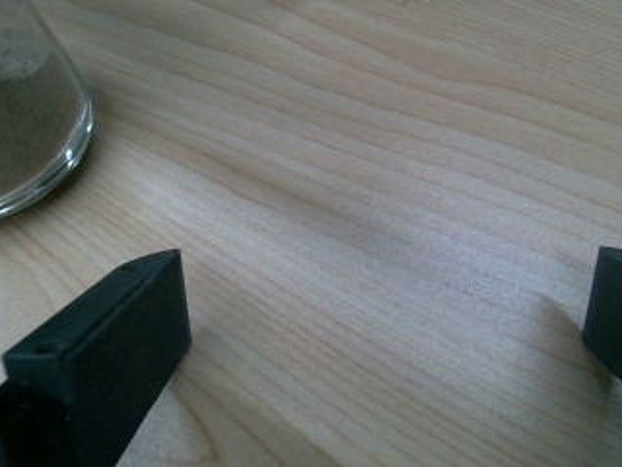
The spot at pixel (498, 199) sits one hundred nine millimetres from the camera.
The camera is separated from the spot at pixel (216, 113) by one hundred thirty-one millimetres.
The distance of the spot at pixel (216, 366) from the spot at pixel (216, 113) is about seventy-five millimetres.
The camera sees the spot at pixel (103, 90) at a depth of one hundred thirty-nine millimetres.
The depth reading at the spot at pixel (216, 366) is ninety-six millimetres.
